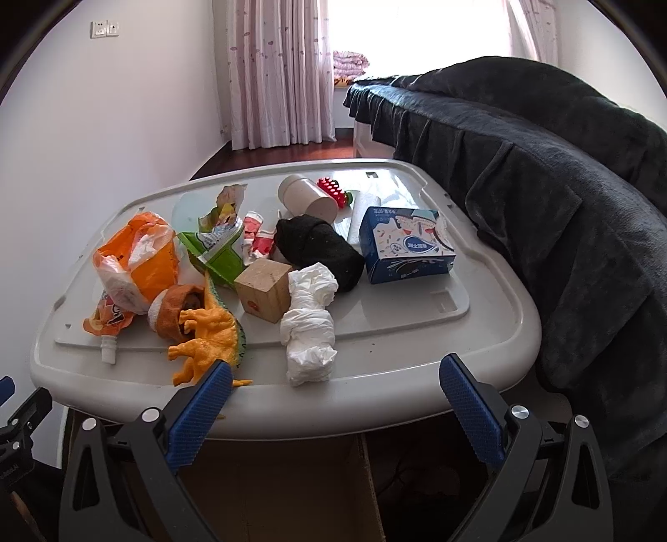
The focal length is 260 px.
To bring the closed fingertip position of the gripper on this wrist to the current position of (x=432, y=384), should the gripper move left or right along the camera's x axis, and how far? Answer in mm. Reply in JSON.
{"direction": "right", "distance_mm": 65}

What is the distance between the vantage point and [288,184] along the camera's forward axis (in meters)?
0.30

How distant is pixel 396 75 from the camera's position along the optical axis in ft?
2.49

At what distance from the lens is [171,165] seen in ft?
3.20

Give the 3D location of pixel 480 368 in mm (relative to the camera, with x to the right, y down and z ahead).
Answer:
(108, 60, 166)

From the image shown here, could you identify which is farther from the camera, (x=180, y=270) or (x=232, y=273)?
(x=180, y=270)

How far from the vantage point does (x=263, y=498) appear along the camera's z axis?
33.3 centimetres

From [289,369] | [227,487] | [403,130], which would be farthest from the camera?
[403,130]

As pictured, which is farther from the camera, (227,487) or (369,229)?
(227,487)

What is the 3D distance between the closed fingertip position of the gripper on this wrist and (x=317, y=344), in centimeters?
3.6

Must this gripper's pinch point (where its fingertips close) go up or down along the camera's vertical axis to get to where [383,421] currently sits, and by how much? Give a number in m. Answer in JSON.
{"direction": "down", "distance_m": 0.054}

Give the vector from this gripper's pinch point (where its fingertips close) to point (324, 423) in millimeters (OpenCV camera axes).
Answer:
(-9, 52, 23)

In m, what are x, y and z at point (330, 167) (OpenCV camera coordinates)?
(-0.011, -0.226, 0.442)

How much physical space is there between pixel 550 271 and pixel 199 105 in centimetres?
184.2

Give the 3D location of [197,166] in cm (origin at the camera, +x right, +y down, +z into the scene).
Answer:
(-85.1, -74.6, 127.4)

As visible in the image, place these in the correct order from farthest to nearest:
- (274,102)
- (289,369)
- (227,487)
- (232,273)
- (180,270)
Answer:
(274,102)
(227,487)
(180,270)
(232,273)
(289,369)

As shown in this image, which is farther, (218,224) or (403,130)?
(403,130)

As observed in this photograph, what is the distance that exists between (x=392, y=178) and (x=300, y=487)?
0.57m

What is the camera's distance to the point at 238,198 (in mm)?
241

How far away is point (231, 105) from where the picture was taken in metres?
1.45

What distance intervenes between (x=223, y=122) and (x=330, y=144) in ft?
2.91

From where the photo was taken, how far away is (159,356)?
18.1 centimetres

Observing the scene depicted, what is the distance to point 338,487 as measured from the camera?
354 millimetres

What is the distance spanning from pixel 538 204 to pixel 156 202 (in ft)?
2.01

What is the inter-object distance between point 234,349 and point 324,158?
1.65 m

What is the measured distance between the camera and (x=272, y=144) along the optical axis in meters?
1.73

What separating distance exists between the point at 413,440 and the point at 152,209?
675mm
